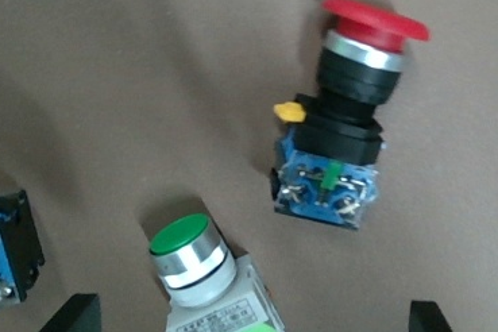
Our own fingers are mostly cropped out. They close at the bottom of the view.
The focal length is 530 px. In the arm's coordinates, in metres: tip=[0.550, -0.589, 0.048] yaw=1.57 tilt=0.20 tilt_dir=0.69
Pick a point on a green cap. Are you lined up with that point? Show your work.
Green cap: pixel (190, 227)
Spot straight below the gripper: (250, 279)
Error right in the picture ≈ -0.021 m
Error up in the picture ≈ 0.019 m
Picture right, in the arm's axes = (cos(yaw), sin(yaw)) = (cos(1.57), sin(1.57)) = (0.001, 1.000)
Picture up, in the arm's axes = (-sin(yaw), cos(yaw)) = (-1.000, 0.001)
Move = error right * picture right + error up * picture up = -0.021 * (0.001, 1.000) + 0.019 * (-1.000, 0.001) = (-0.019, -0.021) m
New position = tip + move = (0.550, -0.589) + (-0.019, -0.021) = (0.531, -0.610) m
Distance to move = sqrt((-0.019)^2 + (-0.021)^2) = 0.028 m
Lined up (within 0.02 m)? 0.028 >= 0.02, so no
